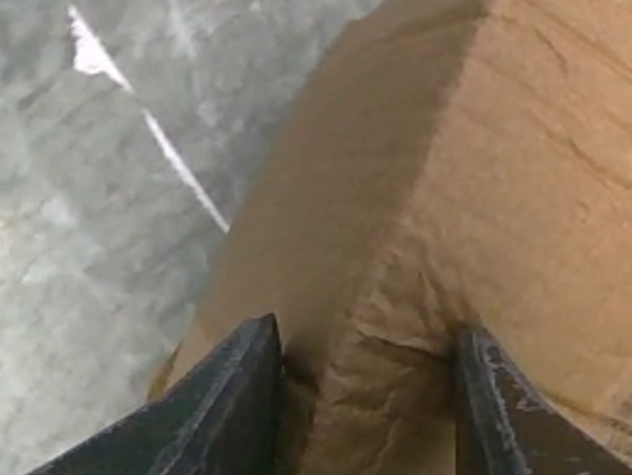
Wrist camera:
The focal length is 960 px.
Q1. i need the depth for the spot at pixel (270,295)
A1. It's roughly 17.5 centimetres from the lens.

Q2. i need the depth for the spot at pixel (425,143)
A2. It's roughly 13.8 centimetres from the lens.

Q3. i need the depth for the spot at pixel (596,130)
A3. It's roughly 14.3 centimetres from the lens.

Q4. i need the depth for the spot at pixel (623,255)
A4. It's roughly 14.6 centimetres from the lens.

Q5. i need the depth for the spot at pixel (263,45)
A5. It's roughly 30.8 centimetres from the lens.

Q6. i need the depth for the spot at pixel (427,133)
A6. It's roughly 13.8 centimetres from the lens.

